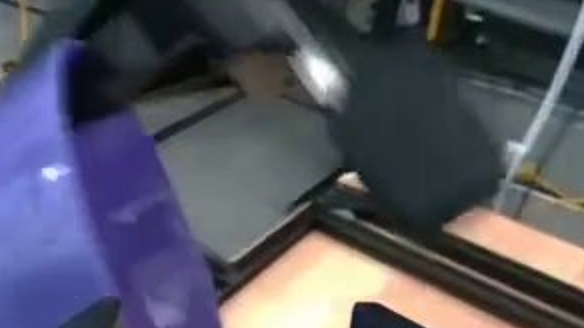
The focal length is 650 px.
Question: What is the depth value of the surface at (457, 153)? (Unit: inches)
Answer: 5.7 inches

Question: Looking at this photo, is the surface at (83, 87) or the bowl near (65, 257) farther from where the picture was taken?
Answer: the surface at (83, 87)

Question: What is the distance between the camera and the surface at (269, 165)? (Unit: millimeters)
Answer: 2631 millimeters

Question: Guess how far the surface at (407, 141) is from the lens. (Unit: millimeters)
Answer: 148 millimeters

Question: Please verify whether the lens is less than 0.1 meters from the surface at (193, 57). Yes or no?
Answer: no

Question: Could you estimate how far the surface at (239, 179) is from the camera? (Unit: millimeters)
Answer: 2508 millimeters

